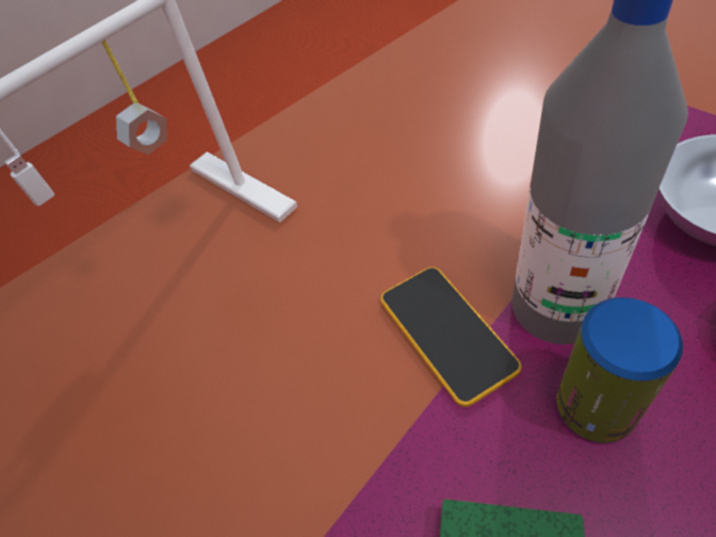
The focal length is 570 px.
more distant of point (x=240, y=160) / the bottle seen at (x=597, y=168):
Point (x=240, y=160)
distance camera to the can seen at (x=617, y=368):
14.5 in
direct distance the can seen at (x=617, y=368)–the phone seen at (x=451, y=337):
7.1 in
